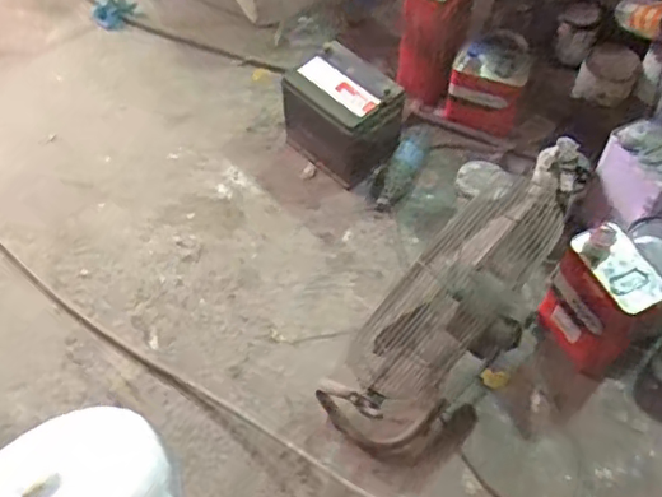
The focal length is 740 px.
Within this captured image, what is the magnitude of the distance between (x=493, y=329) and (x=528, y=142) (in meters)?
0.710

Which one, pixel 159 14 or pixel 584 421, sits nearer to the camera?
pixel 584 421

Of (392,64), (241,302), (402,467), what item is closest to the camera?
(402,467)

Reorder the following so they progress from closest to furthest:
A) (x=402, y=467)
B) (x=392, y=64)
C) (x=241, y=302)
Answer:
(x=402, y=467) < (x=241, y=302) < (x=392, y=64)

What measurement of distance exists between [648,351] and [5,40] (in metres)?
1.616

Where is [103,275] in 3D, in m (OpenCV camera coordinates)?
(-0.449, 0.054, 1.474)

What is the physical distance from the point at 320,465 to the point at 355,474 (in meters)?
0.064

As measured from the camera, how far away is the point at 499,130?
1707mm

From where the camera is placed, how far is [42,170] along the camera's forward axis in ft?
5.230

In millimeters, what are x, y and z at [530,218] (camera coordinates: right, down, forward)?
(343, -52, 1254)

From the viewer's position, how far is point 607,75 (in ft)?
5.749

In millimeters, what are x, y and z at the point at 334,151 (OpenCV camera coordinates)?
(7, -204, 1542)

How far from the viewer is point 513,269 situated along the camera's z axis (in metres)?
1.370

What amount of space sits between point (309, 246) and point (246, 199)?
0.171m

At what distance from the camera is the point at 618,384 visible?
55.84 inches

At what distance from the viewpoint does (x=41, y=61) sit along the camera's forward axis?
1761 mm

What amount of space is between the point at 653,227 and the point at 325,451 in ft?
2.457

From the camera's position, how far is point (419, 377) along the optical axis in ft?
4.172

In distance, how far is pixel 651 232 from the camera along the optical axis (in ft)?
4.516

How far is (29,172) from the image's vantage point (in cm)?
159.2

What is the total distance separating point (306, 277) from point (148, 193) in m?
0.378

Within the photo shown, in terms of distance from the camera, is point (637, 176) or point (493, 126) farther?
point (493, 126)

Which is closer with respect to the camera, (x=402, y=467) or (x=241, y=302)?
(x=402, y=467)
